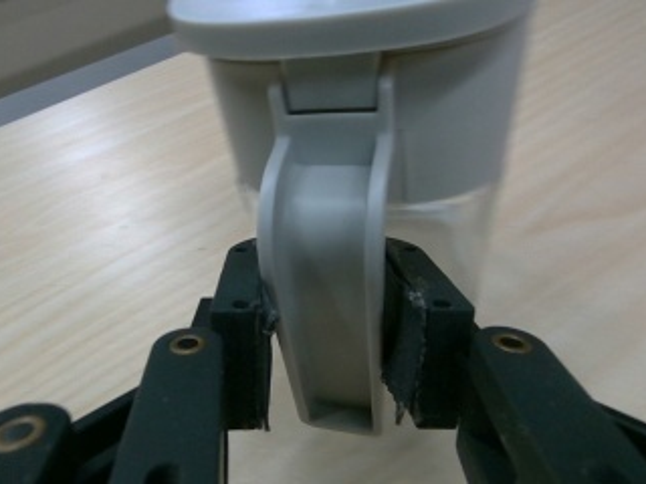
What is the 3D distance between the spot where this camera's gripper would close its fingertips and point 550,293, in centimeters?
9.5

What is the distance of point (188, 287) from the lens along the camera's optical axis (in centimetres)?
18.4

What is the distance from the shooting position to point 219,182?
0.24m

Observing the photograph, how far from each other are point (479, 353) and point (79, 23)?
164.6cm

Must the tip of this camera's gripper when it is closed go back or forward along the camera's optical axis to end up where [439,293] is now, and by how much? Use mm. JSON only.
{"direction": "back", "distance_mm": 35}

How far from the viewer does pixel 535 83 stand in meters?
0.27

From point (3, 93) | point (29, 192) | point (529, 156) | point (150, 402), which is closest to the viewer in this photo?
point (150, 402)

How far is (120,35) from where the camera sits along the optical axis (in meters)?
1.41

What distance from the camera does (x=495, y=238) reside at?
18.5 centimetres

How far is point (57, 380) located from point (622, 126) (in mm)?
282

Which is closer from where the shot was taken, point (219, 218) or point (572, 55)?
point (219, 218)

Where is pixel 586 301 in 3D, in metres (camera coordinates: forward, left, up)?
(0.160, -0.091, -0.021)

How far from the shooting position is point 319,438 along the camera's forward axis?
13.5 cm

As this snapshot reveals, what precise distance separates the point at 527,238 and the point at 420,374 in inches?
5.07

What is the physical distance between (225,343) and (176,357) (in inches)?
0.42

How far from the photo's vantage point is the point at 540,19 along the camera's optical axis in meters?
0.34

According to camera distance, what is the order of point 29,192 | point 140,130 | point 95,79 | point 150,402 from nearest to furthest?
point 150,402, point 29,192, point 140,130, point 95,79

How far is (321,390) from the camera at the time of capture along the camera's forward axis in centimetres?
9.3

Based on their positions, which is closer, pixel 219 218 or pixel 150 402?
pixel 150 402

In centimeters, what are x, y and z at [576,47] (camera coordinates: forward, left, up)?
(29.8, -16.4, 12.7)

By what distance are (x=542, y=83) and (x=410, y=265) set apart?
234 mm

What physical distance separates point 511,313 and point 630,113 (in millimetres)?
150

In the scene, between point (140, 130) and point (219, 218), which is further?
point (140, 130)

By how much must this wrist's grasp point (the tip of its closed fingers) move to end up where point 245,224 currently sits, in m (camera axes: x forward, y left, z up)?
(0.096, 0.038, 0.016)

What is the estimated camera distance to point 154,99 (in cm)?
32.6

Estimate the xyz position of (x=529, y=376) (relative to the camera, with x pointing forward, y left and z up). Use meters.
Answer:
(0.063, -0.029, -0.019)

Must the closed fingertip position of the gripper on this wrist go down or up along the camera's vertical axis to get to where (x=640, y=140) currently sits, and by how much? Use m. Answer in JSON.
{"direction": "up", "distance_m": 0.056}
